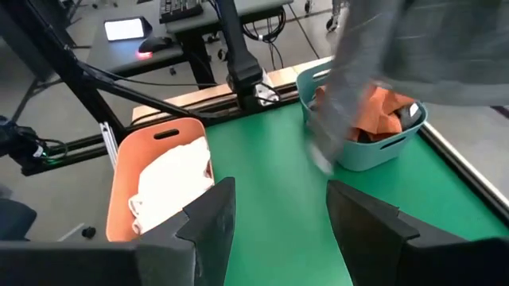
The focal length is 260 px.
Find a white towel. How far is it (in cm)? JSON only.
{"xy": [176, 181], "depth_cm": 51.5}
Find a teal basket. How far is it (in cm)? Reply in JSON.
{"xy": [363, 155], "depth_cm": 52.2}
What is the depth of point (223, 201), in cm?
8.1
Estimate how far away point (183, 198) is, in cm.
48.5
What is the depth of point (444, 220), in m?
0.484
